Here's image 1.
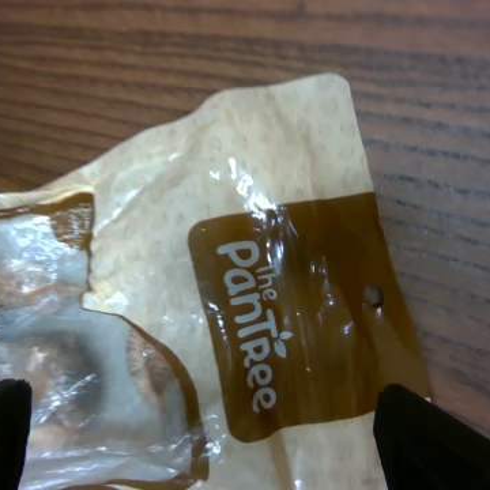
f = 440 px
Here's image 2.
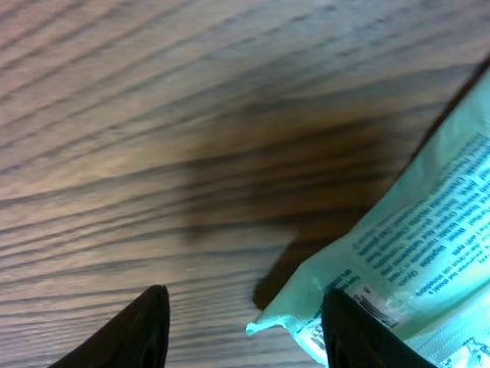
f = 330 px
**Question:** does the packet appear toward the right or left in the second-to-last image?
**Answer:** Left

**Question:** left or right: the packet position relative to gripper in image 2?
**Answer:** Right

